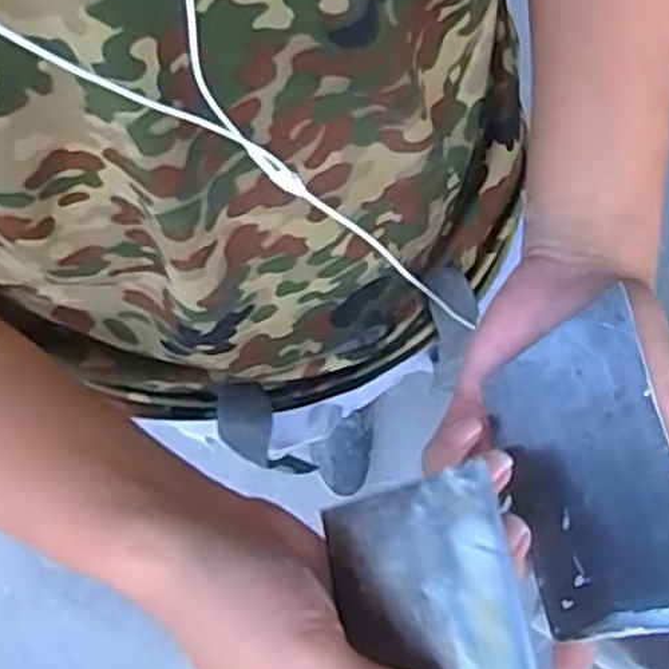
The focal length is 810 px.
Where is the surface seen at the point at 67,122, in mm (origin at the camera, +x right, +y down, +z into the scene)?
(-80, -65, 255)

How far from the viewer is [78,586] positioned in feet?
4.453

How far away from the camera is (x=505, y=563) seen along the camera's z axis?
0.294 metres

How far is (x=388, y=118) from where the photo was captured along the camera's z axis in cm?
30.9

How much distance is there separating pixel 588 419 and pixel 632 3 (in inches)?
7.22

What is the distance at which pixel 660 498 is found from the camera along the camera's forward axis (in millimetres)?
292

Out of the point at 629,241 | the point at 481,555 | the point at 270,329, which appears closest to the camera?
the point at 481,555

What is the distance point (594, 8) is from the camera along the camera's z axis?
1.138 ft

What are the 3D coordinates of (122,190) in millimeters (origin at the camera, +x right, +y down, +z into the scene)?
(-72, -50, 290)

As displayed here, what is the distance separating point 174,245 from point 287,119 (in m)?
0.061

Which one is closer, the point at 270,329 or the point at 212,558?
the point at 212,558

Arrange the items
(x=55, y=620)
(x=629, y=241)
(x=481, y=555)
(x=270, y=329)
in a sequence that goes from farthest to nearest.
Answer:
(x=55, y=620) → (x=270, y=329) → (x=629, y=241) → (x=481, y=555)

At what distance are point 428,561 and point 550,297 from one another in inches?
4.70

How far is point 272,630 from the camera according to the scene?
28.8 cm

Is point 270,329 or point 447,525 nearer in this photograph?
point 447,525

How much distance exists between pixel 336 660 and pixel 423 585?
4.5 centimetres

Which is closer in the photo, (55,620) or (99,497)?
(99,497)

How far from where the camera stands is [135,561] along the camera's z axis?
313 mm

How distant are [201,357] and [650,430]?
20.8 centimetres

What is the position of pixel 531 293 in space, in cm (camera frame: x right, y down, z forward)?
(8.6, -1.8, 34.2)

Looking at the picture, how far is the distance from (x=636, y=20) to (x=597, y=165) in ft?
0.216

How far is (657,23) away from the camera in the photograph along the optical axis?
33.6cm

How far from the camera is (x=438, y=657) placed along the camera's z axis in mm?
299
